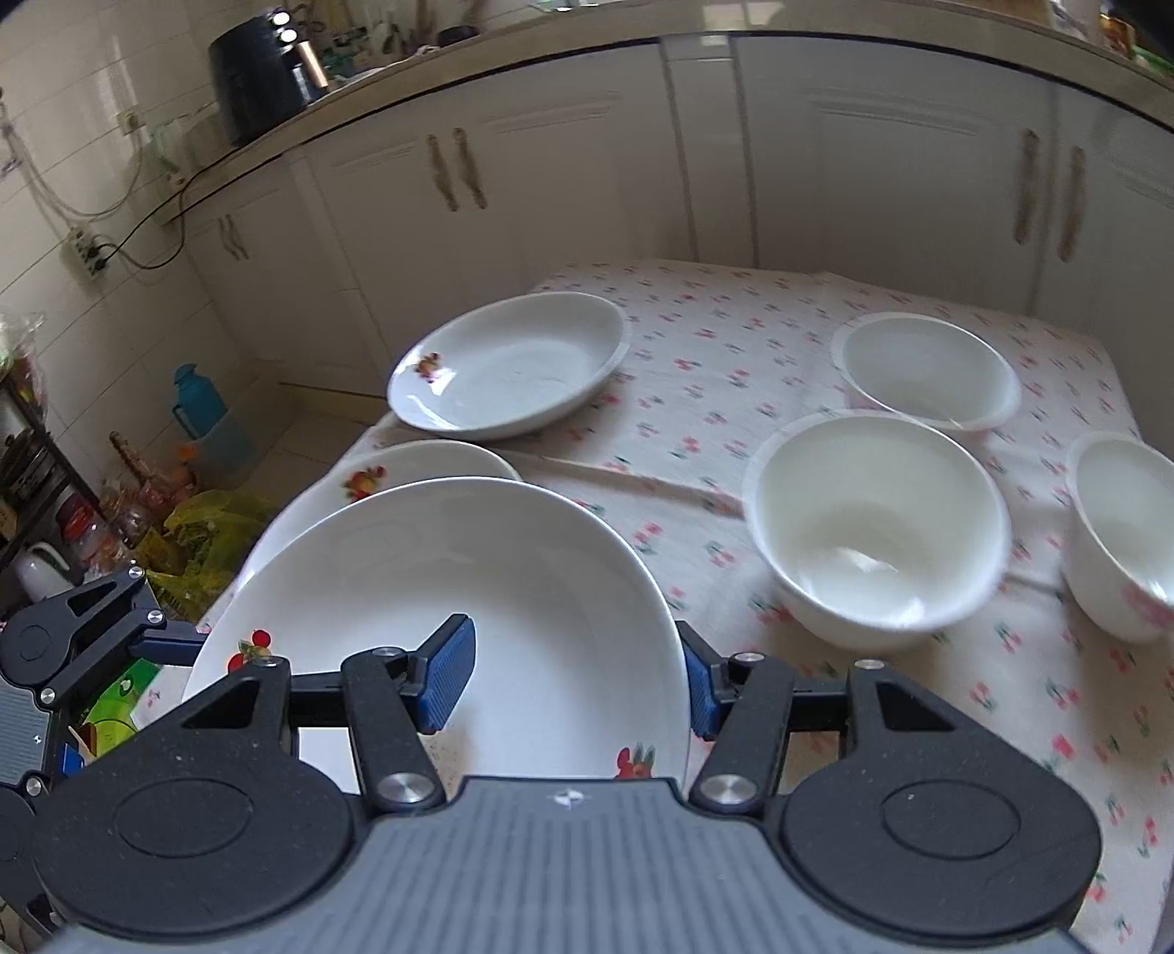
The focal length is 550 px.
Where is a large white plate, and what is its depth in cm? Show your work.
Position in the image: (511, 365)
Endpoints: (391, 407), (628, 328)
Span in the image = √((628 - 391)² + (407 - 328)²) = 250 px
Physical span ≈ 17.8 cm
Depth = focal length · physical span / span in the image = 550 · 17.8 / 250 = 39.2 cm
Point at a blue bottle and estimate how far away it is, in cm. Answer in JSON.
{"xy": [197, 412], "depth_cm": 133.9}
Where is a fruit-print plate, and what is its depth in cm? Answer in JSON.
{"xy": [577, 687], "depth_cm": 14.4}
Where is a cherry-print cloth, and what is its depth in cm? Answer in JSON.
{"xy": [727, 359], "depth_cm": 37.3}
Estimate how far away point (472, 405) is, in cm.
40.0
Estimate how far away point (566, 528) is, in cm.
15.8
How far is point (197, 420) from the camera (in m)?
1.349
